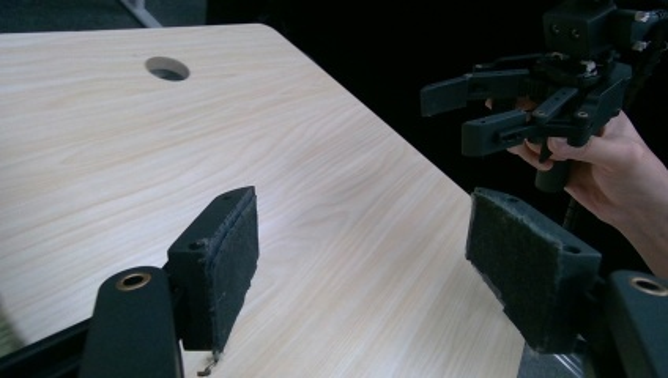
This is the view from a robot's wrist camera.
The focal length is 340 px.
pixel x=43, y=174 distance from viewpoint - 0.270 m
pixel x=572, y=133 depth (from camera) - 0.212 m
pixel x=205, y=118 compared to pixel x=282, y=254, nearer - pixel x=282, y=254
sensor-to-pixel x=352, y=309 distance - 0.308 m
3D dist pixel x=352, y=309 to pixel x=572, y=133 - 0.218 m
